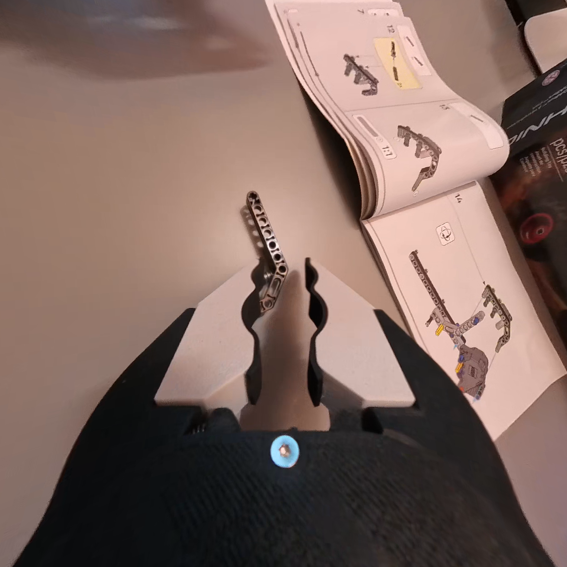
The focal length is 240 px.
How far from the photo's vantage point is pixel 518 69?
0.26m

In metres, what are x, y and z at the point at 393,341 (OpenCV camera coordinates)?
(0.036, 0.019, 0.080)

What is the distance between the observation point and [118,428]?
0.188ft

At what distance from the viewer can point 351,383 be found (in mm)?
67

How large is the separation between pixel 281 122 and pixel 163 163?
0.09 metres

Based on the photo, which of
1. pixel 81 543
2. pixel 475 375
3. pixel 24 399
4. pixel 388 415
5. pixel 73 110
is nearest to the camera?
pixel 81 543

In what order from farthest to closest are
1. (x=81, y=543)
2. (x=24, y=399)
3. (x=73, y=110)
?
(x=73, y=110) → (x=24, y=399) → (x=81, y=543)

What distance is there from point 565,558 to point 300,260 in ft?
1.04

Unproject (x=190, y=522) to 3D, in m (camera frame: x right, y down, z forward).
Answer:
(-0.015, 0.040, 0.041)

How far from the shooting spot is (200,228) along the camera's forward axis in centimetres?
15.4

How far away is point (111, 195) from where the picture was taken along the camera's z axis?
0.14m

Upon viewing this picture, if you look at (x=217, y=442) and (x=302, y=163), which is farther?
(x=302, y=163)

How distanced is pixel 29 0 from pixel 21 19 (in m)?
0.01

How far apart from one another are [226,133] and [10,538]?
24.3 cm

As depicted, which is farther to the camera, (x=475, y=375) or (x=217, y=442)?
(x=475, y=375)

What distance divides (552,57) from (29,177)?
49.8 centimetres

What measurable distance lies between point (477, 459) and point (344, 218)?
0.16 m

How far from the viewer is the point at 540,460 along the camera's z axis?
201mm

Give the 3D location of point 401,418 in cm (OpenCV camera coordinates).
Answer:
(2.9, 3.3, 5.9)

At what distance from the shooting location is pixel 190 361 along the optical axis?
73 millimetres

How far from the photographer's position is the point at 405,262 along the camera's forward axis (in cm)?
18.7

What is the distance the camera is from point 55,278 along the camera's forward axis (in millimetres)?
132

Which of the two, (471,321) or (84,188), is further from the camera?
(471,321)
